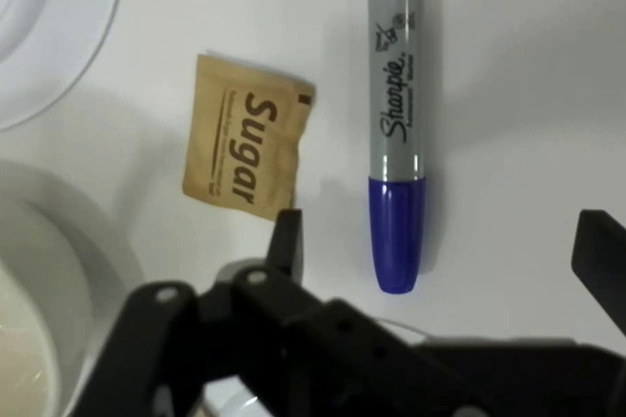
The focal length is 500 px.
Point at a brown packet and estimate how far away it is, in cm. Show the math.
Pixel: (251, 108)
Edge pixels: (229, 207), (256, 70)
Size in the image = √((256 - 229)² + (207 - 70)²) = 140 px
Physical size ≈ 5.9 cm
Distance from the camera = focal length · physical size / size in the image = 500 · 5.9 / 140 = 21.1 cm
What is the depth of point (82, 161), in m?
0.217
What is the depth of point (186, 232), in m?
0.222
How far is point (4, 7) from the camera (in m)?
0.196
